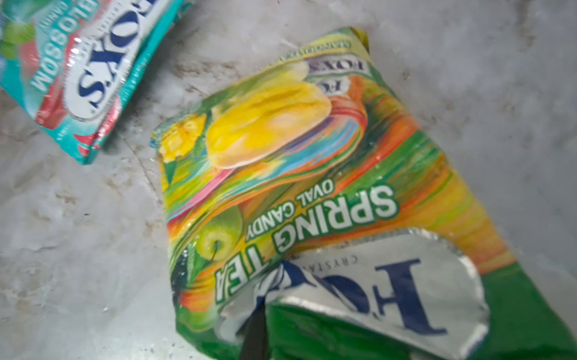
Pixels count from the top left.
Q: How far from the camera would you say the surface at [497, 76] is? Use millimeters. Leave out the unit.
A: 140
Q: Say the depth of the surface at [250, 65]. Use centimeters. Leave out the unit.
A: 15.2
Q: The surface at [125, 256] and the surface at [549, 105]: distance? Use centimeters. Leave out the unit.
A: 24.2
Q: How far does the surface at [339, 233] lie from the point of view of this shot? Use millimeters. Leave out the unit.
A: 85
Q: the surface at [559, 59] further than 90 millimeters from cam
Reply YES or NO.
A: YES
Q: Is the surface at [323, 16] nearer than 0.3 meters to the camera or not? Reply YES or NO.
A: YES
